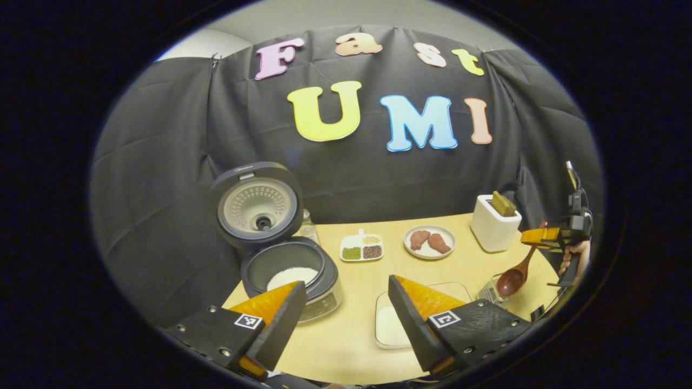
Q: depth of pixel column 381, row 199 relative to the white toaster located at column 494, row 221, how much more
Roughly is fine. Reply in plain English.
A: Roughly 16 in farther from the camera.
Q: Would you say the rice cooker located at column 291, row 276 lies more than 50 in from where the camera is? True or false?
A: false
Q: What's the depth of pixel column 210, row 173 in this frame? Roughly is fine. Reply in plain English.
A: Estimated at 29 in.
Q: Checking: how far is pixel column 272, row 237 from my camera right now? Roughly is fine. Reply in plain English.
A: Depth: 18 in.
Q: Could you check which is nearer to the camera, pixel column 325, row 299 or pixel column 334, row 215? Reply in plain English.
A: Going with pixel column 325, row 299.
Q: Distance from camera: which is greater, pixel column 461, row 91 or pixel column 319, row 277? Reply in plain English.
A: My answer is pixel column 461, row 91.
